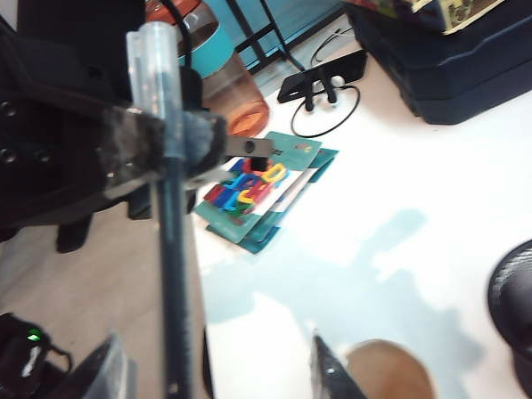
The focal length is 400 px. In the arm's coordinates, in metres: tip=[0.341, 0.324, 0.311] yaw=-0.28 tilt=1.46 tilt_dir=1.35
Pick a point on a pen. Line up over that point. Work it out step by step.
Pen: pixel (174, 266)
Going straight down, the gripper lands at: (214, 341)
Gap right in the image ≈ -0.002 m
Gap up in the image ≈ 0.010 m
Image right, in the arm's axes = (cos(yaw), sin(yaw)) = (cos(-0.28), sin(-0.28)) = (0.961, -0.276)
Image up, in the arm's axes = (-sin(yaw), cos(yaw)) = (0.276, 0.961)
Move = gap right × image right + gap up × image up = -0.002 × (0.961, -0.276) + 0.010 × (0.276, 0.961) = (0.001, 0.010) m
New position = tip + move = (0.341, 0.324) + (0.001, 0.010) = (0.342, 0.334) m
Length of the move = √(0.001² + 0.010²) = 0.010 m
Lined up to begin with (within 0.02 m)? 0.010 < 0.02, so yes
